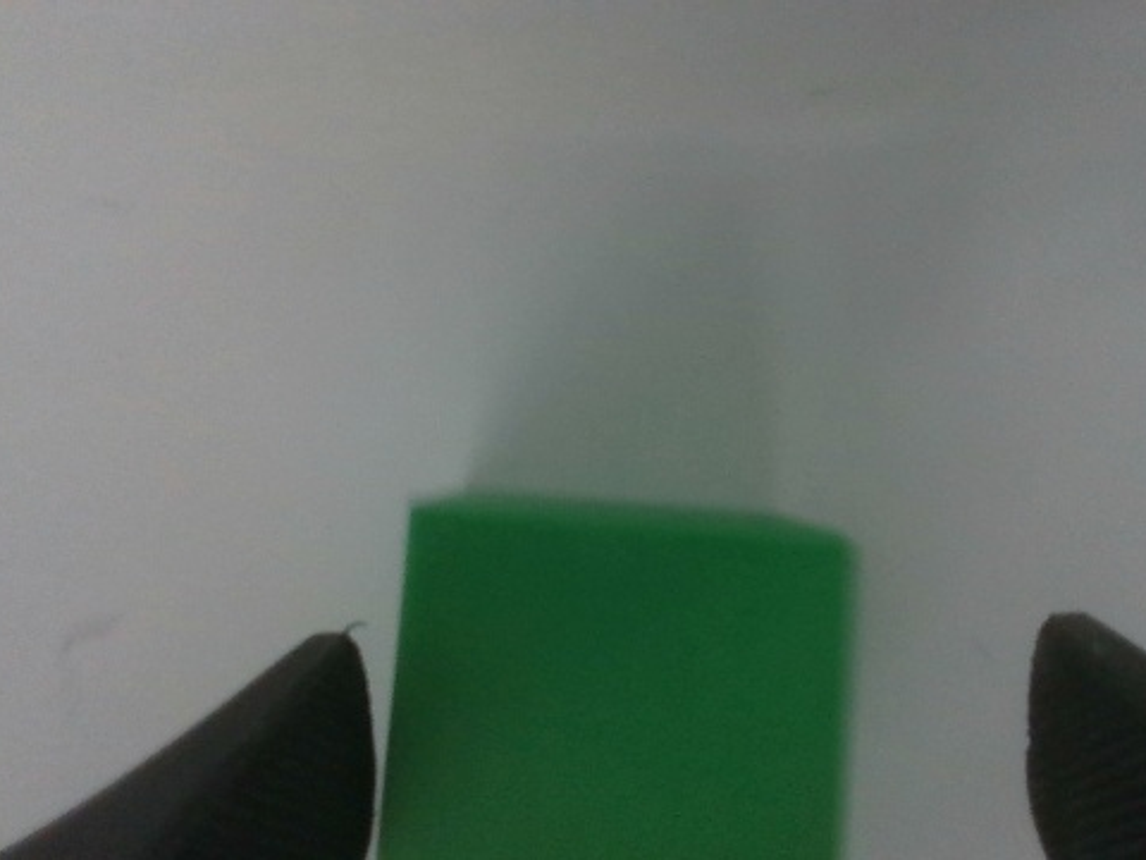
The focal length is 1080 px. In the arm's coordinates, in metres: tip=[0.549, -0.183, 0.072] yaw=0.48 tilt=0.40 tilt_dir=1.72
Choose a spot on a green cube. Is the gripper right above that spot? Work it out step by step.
Green cube: at (626, 682)
Spot straight below the gripper: (676, 680)
Offset right in the picture ≈ -0.006 m
Offset up in the picture ≈ 0.001 m
Picture right, in the arm's axes = (cos(yaw), sin(yaw)) = (cos(0.48), sin(0.48)) = (0.887, 0.462)
Picture up, in the arm's axes = (-sin(yaw), cos(yaw)) = (-0.462, 0.887)
Move = offset right × picture right + offset up × picture up = -0.006 × (0.887, 0.462) + 0.001 × (-0.462, 0.887) = (-0.006, -0.002) m
New position = tip + move = (0.549, -0.183) + (-0.006, -0.002) = (0.543, -0.185) m
Length of the move = √((-0.006)² + (-0.002)²) = 0.006 m
Lined up (within 0.02 m)? 0.006 < 0.02, so yes
